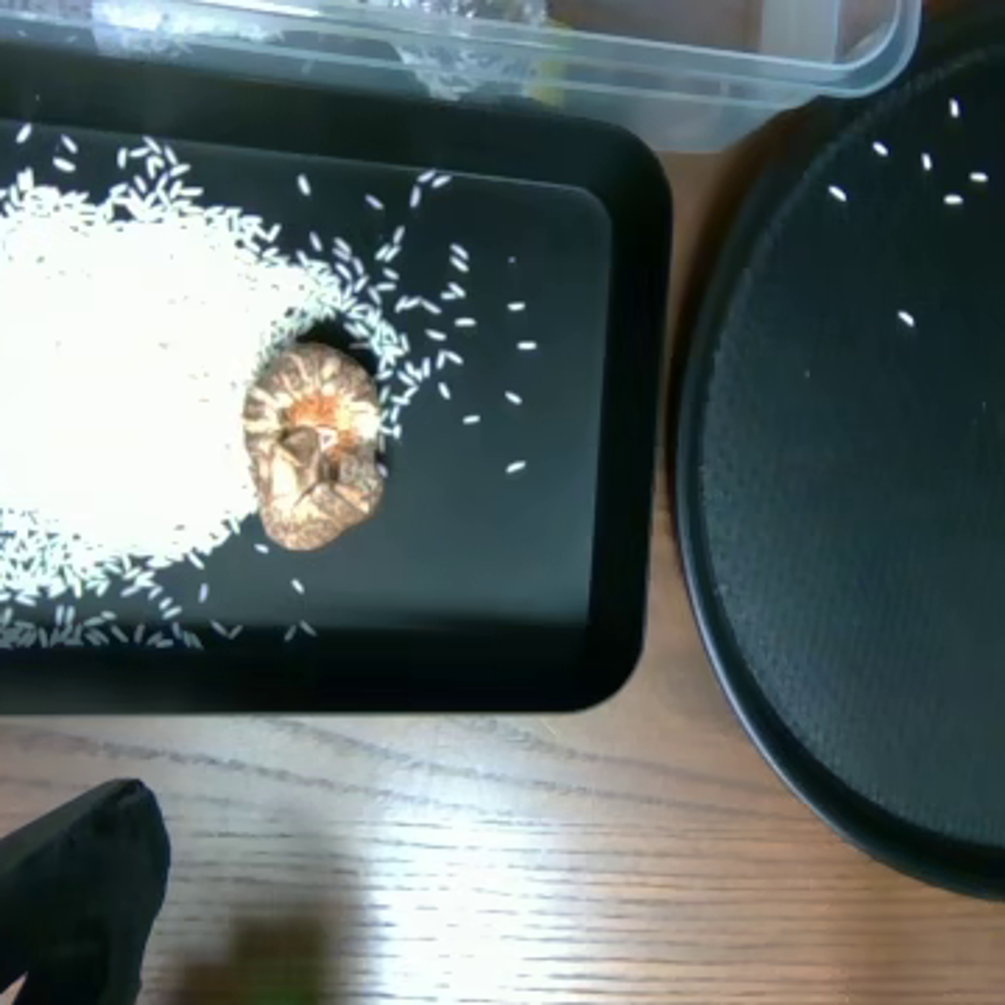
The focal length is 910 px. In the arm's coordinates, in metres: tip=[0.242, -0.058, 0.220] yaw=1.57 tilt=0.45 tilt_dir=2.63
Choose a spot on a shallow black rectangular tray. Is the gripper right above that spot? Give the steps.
Shallow black rectangular tray: at (478, 604)
Going straight down, the gripper lands at: (439, 554)
Error right in the picture: about 0.014 m
Error up in the picture: about -0.019 m
Picture right, in the arm's axes = (cos(yaw), sin(yaw)) = (cos(1.57), sin(1.57)) = (0.001, 1.000)
Picture up, in the arm's axes = (-sin(yaw), cos(yaw)) = (-1.000, 0.001)
Move = error right * picture right + error up * picture up = 0.014 * (0.001, 1.000) + (-0.019) * (-1.000, 0.001) = (0.019, 0.014) m
Target = tip + move = (0.242, -0.058) + (0.019, 0.014) = (0.261, -0.044) m
Length of the move = sqrt(0.019^2 + 0.014^2) = 0.024 m
Lined up (within 0.02 m)? 0.024 >= 0.02, so no
